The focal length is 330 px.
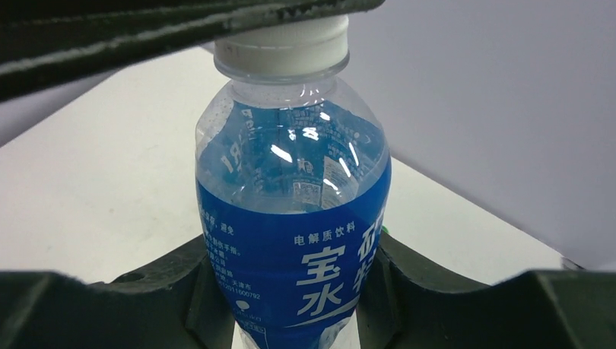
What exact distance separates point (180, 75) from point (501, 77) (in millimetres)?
668

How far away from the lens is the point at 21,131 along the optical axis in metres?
0.590

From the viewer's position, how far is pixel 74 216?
1.749 feet

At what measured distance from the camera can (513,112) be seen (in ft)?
2.038

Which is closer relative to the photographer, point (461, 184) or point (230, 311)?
point (230, 311)

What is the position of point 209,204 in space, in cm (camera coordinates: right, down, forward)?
(-2.4, 0.7, 8.0)

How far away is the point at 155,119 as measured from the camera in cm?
67.9

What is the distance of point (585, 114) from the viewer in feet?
1.877

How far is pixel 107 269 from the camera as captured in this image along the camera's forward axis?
50.6cm

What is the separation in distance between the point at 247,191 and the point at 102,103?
2.391ft

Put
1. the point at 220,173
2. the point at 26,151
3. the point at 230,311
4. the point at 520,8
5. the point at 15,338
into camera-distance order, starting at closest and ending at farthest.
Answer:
the point at 15,338 < the point at 220,173 < the point at 230,311 < the point at 520,8 < the point at 26,151

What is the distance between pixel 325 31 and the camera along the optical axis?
0.225 ft

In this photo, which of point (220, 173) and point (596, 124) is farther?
point (596, 124)

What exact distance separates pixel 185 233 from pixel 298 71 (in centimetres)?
55.6

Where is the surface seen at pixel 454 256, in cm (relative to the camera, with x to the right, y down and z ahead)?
(31.3, 17.5, 70.8)

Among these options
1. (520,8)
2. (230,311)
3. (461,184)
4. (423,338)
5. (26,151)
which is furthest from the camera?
(461,184)

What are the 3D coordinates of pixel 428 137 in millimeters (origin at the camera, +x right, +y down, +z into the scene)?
(269, -83, 739)

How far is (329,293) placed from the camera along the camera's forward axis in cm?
9.1

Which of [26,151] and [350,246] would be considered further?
[26,151]

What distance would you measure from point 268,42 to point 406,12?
23.39 inches

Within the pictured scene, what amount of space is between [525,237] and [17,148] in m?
1.081

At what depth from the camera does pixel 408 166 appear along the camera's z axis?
81.3 cm

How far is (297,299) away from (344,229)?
0.025 m
